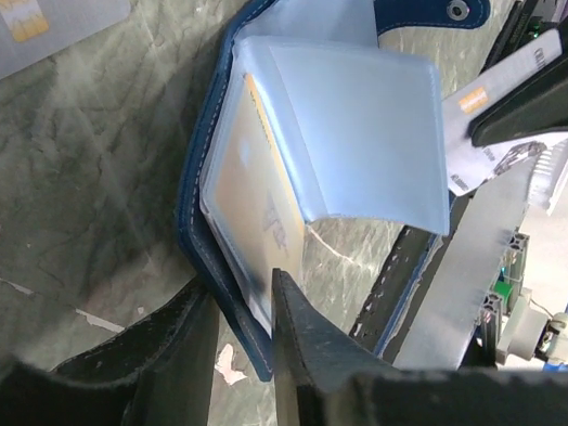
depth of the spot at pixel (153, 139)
142 mm.

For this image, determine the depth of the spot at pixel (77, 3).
110 mm.

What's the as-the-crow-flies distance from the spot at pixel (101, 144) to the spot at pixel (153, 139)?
18 mm.

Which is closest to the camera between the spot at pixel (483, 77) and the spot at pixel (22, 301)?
The spot at pixel (22, 301).

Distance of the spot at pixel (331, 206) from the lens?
202 mm.

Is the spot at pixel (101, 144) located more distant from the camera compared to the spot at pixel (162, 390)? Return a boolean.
True

